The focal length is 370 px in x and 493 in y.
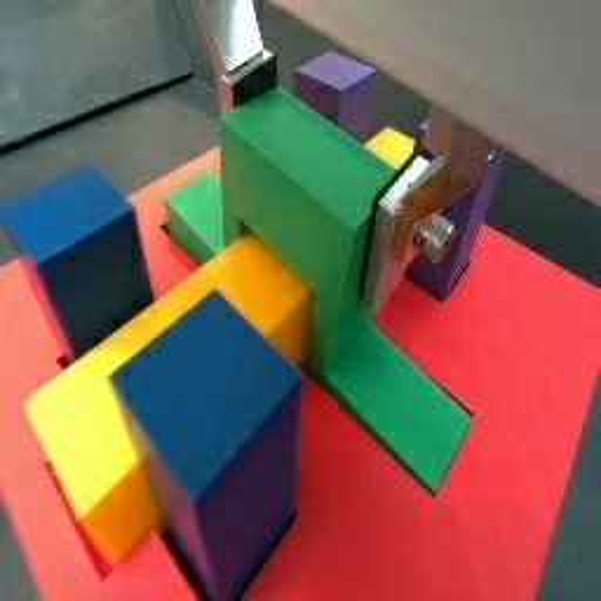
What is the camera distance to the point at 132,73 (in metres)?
0.410

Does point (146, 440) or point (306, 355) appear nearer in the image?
point (146, 440)

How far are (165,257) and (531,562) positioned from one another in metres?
0.173

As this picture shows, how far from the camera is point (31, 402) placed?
106 millimetres

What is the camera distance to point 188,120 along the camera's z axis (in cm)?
39.0

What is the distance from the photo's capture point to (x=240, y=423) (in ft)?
0.239

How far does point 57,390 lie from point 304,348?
8.3cm

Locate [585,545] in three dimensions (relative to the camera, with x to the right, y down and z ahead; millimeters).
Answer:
(135, 85, 168)

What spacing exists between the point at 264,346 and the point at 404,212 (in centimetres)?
4.8

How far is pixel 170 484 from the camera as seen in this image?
7.4cm

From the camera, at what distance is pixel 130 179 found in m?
0.323

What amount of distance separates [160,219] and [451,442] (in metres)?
0.164

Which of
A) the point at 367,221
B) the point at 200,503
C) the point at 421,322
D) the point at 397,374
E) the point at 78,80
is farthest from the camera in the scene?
the point at 78,80

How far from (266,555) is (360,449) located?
4.2 cm

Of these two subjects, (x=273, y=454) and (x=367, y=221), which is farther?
(x=367, y=221)

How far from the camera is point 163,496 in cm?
9.0

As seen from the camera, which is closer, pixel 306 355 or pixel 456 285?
pixel 306 355

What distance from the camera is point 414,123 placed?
30.0 centimetres

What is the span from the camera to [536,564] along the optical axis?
0.111 meters

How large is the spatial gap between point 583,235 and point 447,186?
0.208 m

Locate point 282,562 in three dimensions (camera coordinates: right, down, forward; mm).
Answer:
(-3, 59, 110)

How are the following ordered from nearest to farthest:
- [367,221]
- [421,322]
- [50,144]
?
[367,221]
[421,322]
[50,144]

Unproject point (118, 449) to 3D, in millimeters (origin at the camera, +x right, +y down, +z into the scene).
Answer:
(-48, 30, 99)
